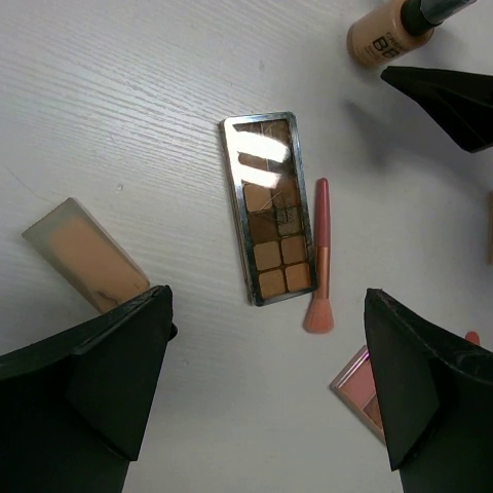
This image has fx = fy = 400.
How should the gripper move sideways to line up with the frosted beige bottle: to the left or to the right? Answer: right
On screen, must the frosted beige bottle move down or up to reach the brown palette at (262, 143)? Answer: down
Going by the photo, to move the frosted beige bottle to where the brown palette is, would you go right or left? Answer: left
